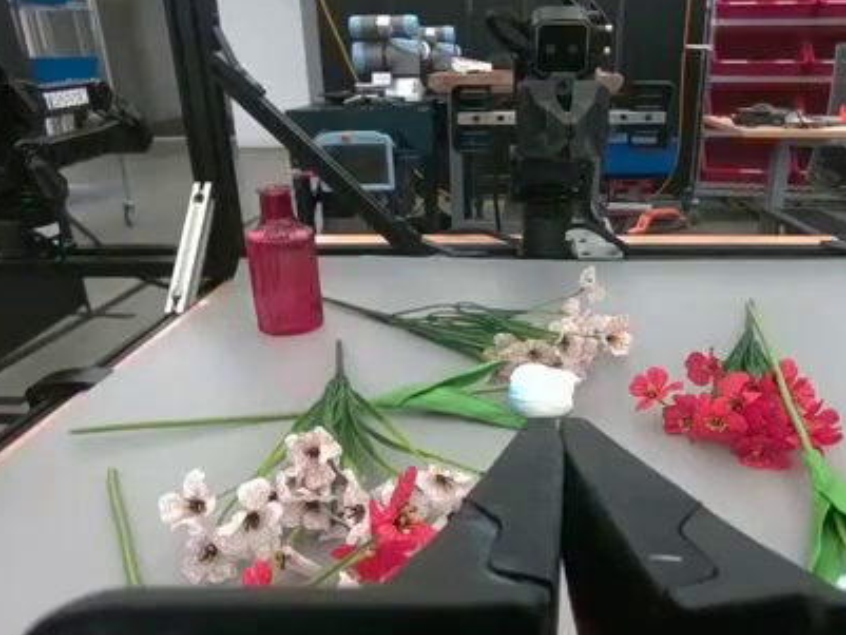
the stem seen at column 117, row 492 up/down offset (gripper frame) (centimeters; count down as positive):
+17
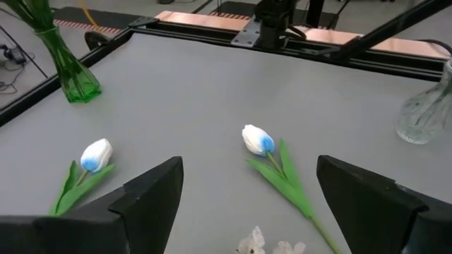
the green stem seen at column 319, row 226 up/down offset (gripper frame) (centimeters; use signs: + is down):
+13
